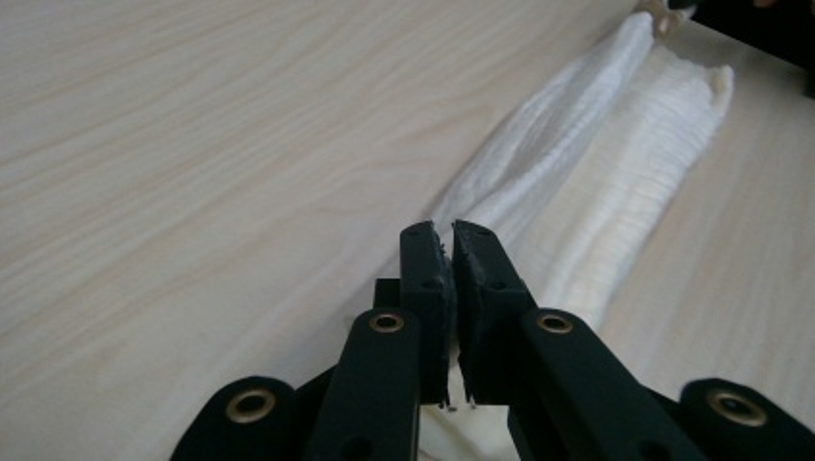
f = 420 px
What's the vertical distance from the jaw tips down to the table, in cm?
5.9 cm.
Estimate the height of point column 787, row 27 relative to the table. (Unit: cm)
1.8 cm.
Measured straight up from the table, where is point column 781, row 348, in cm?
0.0 cm.
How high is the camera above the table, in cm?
15.6 cm.
